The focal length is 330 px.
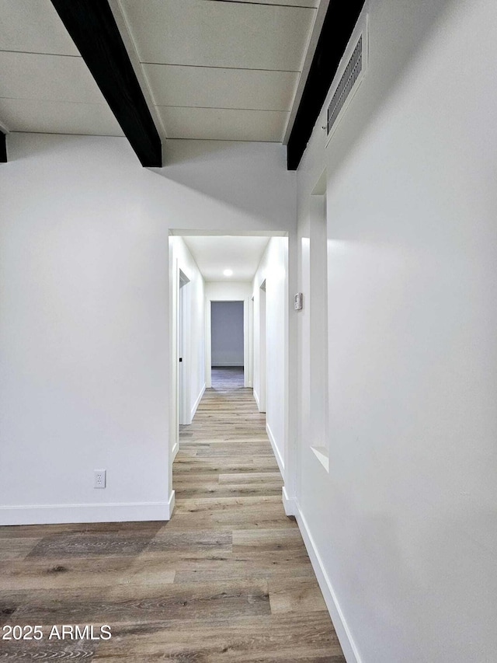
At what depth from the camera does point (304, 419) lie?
2090mm

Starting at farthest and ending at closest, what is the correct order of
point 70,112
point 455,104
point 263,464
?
point 263,464, point 70,112, point 455,104

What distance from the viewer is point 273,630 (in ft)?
4.57

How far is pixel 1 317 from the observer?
2158 millimetres

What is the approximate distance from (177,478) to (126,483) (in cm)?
71

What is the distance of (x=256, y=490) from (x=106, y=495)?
1115 millimetres

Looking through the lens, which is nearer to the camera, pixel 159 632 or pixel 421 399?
pixel 421 399

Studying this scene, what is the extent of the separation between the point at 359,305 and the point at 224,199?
144cm

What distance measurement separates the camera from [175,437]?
3.38 meters

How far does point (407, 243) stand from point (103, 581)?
2.07 m

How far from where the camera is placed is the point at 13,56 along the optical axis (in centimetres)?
152

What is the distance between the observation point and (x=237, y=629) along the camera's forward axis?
1396 millimetres

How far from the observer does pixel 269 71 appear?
1601 millimetres

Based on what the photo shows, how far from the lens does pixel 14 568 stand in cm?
177

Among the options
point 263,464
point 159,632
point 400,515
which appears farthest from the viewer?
point 263,464

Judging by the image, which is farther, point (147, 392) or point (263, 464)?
point (263, 464)

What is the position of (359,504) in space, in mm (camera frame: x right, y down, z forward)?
(400, 621, 1170)

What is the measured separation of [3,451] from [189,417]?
2553 millimetres

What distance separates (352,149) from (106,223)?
5.38ft

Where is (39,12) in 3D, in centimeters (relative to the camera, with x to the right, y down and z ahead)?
(-83, -126, 130)

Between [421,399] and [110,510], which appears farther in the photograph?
[110,510]

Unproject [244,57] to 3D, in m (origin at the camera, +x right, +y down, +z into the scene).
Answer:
(-0.02, -1.27, 1.52)

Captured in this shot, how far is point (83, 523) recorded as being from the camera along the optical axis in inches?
85.8
